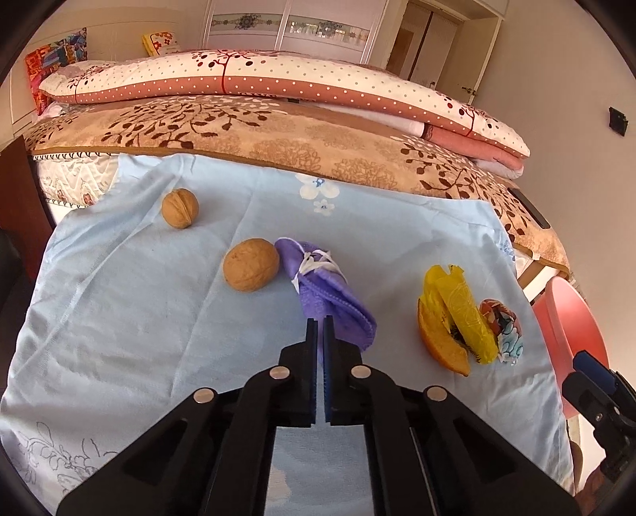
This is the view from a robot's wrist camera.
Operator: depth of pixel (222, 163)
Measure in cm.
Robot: 23 centimeters
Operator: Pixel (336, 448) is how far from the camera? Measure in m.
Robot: 0.11 meters
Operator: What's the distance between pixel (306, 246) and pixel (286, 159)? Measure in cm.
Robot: 21 centimeters
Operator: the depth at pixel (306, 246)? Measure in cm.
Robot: 18 centimeters
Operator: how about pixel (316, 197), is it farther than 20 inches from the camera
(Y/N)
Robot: N
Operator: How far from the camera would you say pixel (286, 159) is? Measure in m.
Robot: 0.33 meters
